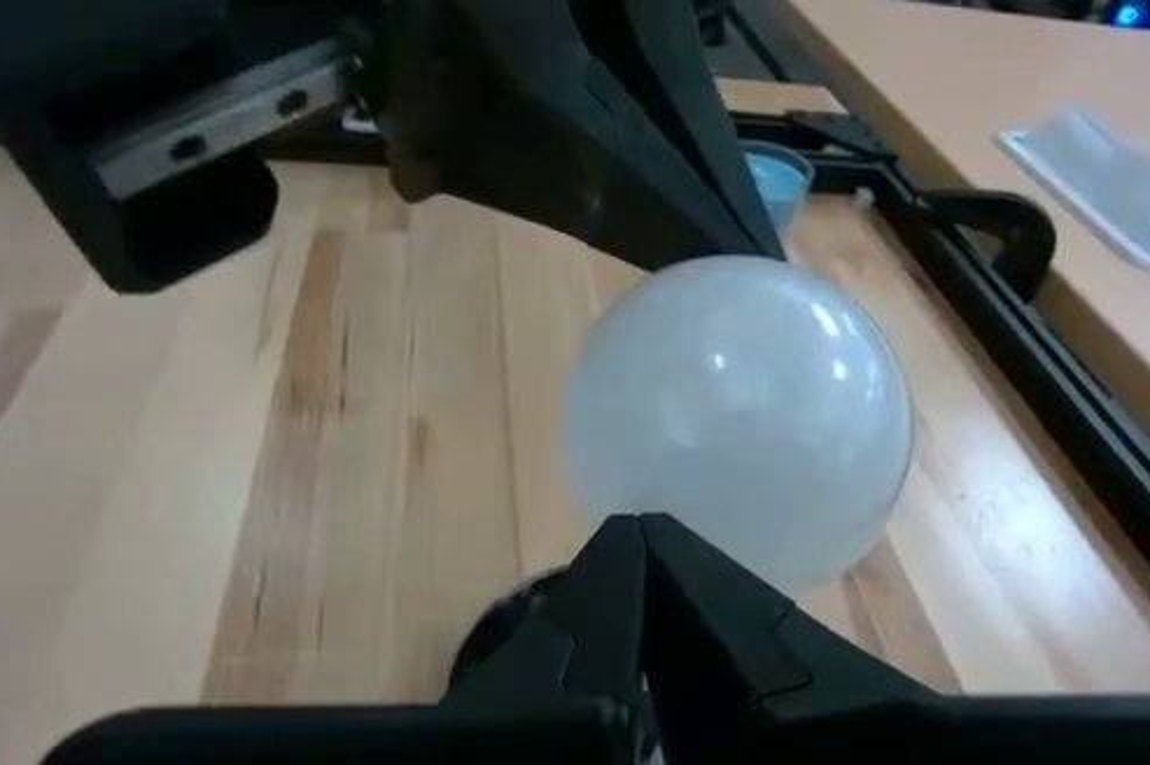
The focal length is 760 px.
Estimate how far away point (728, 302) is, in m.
0.124
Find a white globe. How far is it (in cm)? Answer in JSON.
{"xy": [740, 423], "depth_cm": 11.8}
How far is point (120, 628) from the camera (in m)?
0.220
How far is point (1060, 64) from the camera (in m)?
0.734
